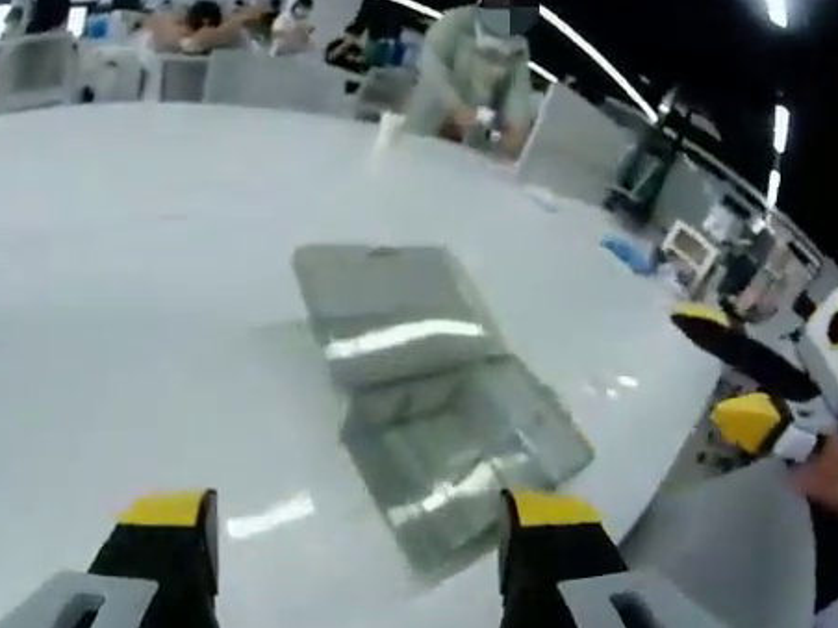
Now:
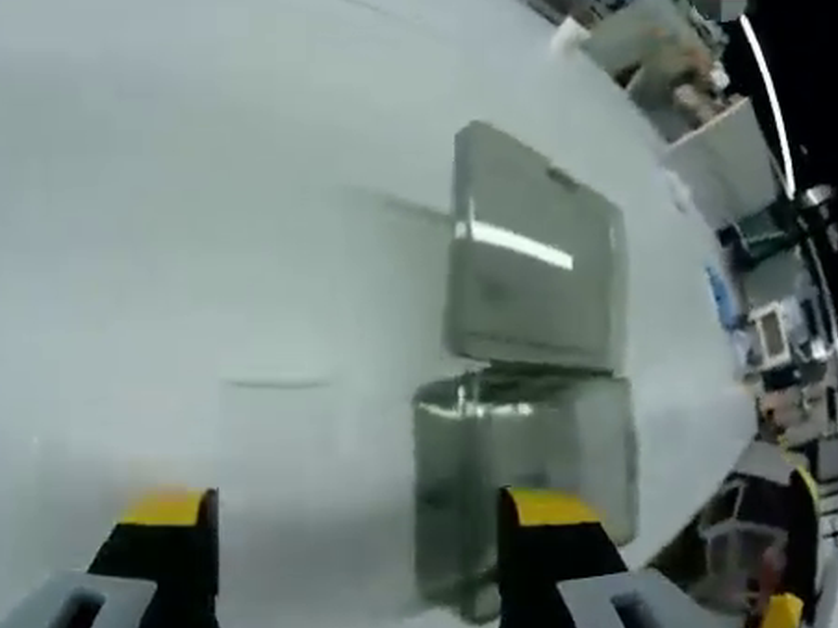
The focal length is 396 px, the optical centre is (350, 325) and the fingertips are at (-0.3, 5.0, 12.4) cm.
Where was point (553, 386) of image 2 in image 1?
[449, 380]
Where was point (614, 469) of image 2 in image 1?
[545, 419]
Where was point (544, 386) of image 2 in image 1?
[441, 383]
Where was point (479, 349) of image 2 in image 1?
[362, 379]
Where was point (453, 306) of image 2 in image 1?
[330, 363]
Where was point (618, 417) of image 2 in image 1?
[524, 382]
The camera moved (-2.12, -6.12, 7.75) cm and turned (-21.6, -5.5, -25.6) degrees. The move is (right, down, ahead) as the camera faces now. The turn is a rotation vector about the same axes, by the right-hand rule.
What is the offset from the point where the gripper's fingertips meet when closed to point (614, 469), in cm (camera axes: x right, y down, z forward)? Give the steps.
Same point in image 1: (545, 419)
Lens distortion: too large to triangulate
Depth ~ 21.5 cm
Right of the camera ~ 18.2 cm
Down from the camera ~ 9.9 cm
Offset = (right, down, depth) - fingertips = (18.2, 9.9, 21.5) - (-0.3, 5.0, 12.4) = (18.5, 4.9, 9.1) cm
Is that point where the fingertips would close? no
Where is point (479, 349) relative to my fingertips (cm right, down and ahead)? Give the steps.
Same point in image 1: (362, 379)
Lens distortion: small
Corrected for the turn = (362, 379) rotated by (21.6, 5.5, 25.6) degrees = (409, 241)
Parallax in y = 241 - 349 = -108 px
Pixels from centre = 241 - 325 = -84 px
Depth = (focal length * move down - pixels from centre * move ahead) / parallax = (396 * (-6.12) - (-84) * 7.75) / (-108) = (-2423.52 - (-651)) / (-108) = -1772.52 / (-108) = 16.4 cm
Right of the camera ~ 5.5 cm
Down from the camera ~ 1.0 cm
Offset = (right, down, depth) - fingertips = (5.5, 1.0, 16.4) - (-0.3, 5.0, 12.4) = (5.8, -4.0, 4.0) cm
Is that point where the fingertips would close? no
